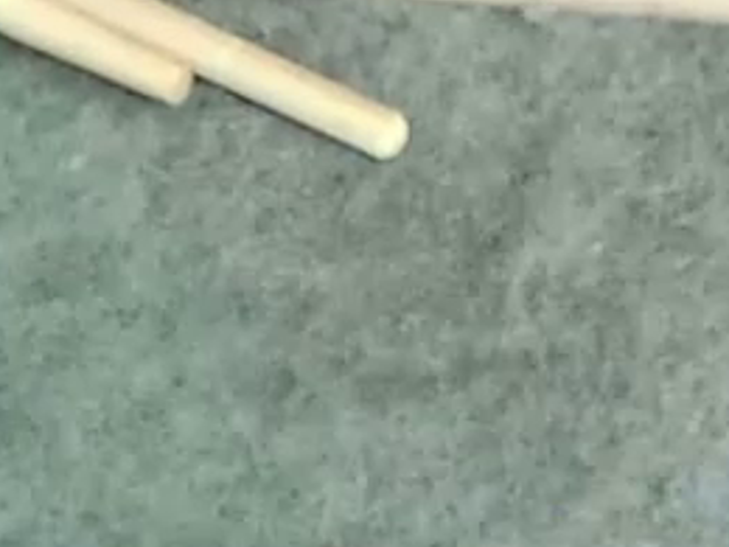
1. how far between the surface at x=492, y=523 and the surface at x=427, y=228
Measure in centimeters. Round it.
4 cm
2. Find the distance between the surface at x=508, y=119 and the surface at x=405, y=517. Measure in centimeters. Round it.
5 cm
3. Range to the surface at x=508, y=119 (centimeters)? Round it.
16 cm
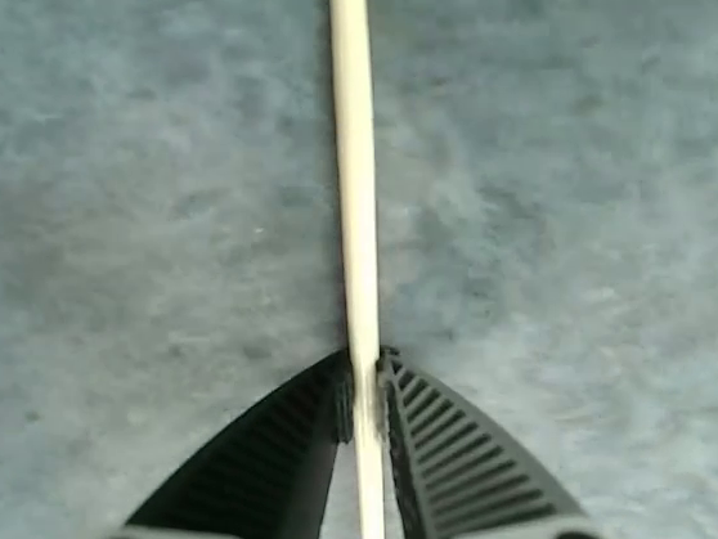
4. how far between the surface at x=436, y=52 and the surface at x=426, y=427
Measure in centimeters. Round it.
6 cm
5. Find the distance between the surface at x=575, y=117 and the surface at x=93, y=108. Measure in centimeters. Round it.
8 cm
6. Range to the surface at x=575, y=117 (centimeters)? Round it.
10 cm
